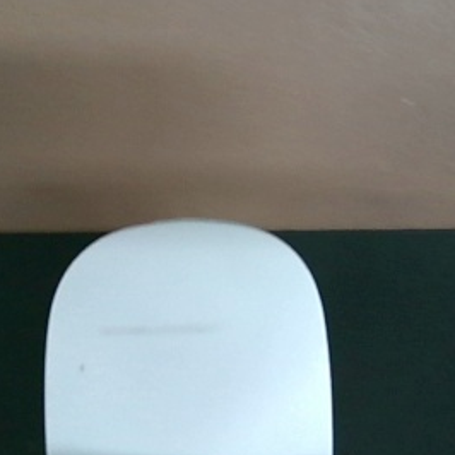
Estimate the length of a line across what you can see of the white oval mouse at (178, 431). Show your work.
True size ≈ 5.9 cm
Opposite edges: (47, 431), (330, 431)
Size in the image = 330 - 47 = 283 px
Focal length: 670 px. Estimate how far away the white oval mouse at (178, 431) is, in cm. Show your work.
Depth = focal length * true size / size in the image = 670 * 5.9 / 283 = 14.0 cm
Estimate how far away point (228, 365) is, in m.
0.139
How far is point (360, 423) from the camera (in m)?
0.251
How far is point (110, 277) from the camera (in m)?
0.138
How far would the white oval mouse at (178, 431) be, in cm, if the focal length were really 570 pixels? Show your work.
Depth = focal length * true size / size in the image = 570 * 5.9 / 283 = 11.9 cm
